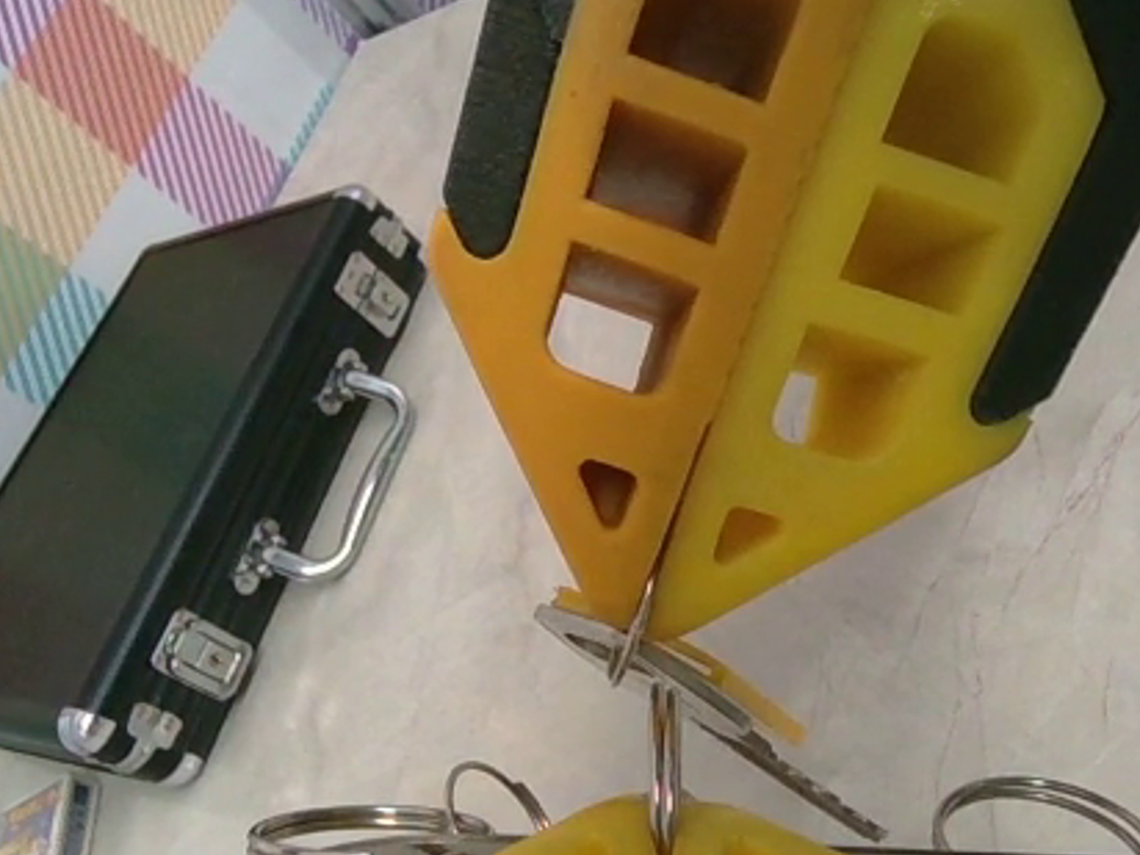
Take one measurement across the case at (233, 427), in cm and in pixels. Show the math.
Physical size ~ 30.0 cm
Edge pixels: (34, 754), (375, 197)
Size in pixels = sqrt((375 - 34)**2 + (754 - 197)**2) = 653 px
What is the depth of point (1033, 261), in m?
0.087
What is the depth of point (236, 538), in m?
0.481
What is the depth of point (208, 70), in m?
0.782
